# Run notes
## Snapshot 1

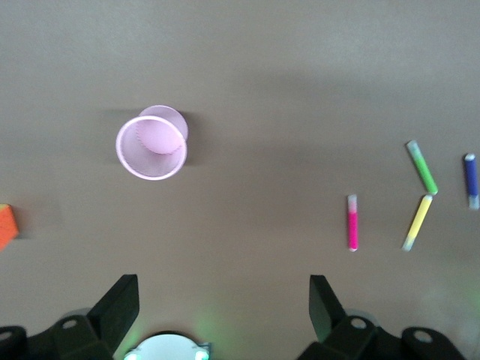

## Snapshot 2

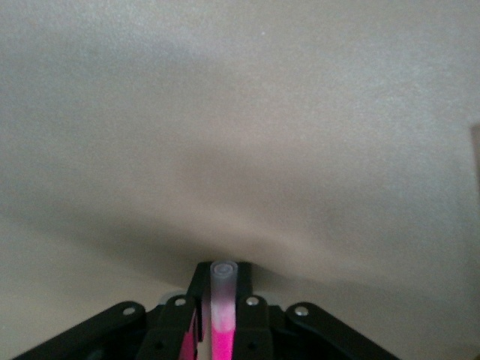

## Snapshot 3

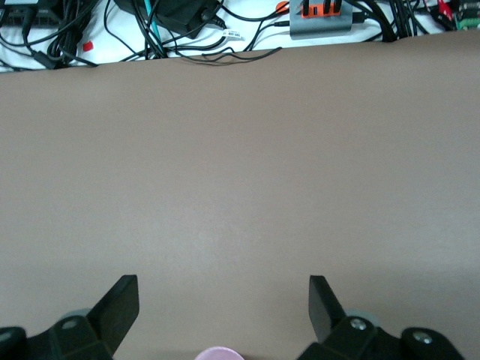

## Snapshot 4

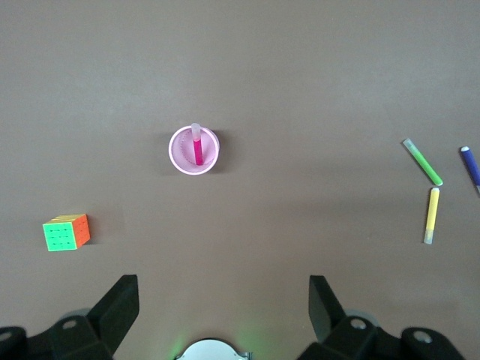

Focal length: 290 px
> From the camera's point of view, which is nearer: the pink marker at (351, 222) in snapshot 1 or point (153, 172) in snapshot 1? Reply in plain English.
I'd say point (153, 172) in snapshot 1.
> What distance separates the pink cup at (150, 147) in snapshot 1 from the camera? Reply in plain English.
Somewhere near 47.5 centimetres.
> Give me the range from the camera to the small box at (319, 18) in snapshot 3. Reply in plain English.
Around 43.8 centimetres.
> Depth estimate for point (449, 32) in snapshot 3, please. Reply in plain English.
About 41.7 centimetres.
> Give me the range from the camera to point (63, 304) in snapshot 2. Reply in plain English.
About 17.0 centimetres.
